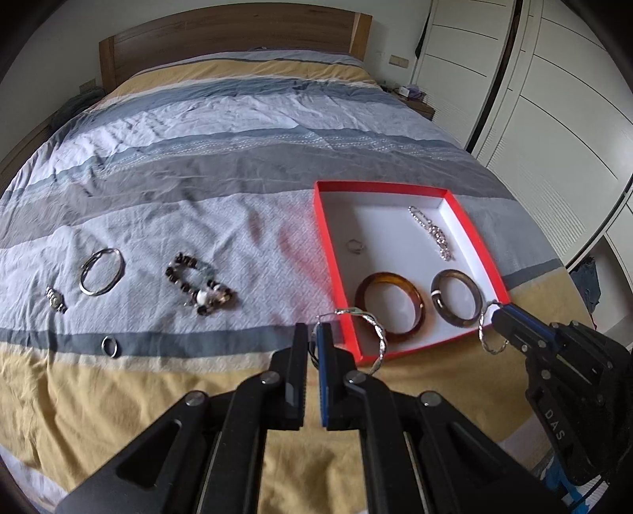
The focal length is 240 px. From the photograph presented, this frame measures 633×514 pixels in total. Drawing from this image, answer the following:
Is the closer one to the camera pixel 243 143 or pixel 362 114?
pixel 243 143

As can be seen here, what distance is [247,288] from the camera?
231 mm

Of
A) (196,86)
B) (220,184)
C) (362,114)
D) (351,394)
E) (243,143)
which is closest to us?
(351,394)

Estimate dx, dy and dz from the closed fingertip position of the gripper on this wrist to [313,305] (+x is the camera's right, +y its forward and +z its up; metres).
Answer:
(0.001, 0.099, -0.002)

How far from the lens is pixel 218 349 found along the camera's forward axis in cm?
19.1

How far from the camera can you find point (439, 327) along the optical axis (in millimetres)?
228

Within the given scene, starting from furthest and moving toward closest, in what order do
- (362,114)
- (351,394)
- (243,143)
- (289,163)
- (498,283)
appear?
(362,114) → (243,143) → (289,163) → (498,283) → (351,394)

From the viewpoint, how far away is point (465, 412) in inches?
6.78

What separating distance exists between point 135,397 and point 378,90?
1.339 m

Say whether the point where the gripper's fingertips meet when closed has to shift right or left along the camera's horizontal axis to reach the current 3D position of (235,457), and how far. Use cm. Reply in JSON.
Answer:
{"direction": "left", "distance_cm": 1.9}

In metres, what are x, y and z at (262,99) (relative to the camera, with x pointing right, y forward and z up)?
(-0.156, 0.613, 0.515)

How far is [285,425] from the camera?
0.218 ft

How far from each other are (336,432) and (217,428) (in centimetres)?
13.4

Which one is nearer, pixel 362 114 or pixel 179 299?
pixel 179 299

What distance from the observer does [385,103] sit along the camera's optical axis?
0.759 meters

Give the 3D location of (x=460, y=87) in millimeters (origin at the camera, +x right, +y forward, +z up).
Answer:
(957, 1037, 1160)

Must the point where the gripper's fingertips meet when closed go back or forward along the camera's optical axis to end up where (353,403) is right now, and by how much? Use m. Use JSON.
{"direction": "back", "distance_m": 0.059}

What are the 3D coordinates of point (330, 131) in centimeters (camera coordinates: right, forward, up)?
(3.7, 48.0, 29.9)

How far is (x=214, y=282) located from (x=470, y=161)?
68.8cm

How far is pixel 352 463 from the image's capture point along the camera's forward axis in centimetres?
14.8

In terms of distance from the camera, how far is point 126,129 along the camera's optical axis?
1.497 ft

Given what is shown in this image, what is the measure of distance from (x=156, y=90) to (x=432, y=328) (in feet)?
4.355

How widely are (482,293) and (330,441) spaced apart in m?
0.252

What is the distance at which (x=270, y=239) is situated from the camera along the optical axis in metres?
0.266

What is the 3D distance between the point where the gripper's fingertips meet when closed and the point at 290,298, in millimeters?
101

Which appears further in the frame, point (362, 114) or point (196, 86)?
point (196, 86)

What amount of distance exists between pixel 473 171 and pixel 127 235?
721 millimetres
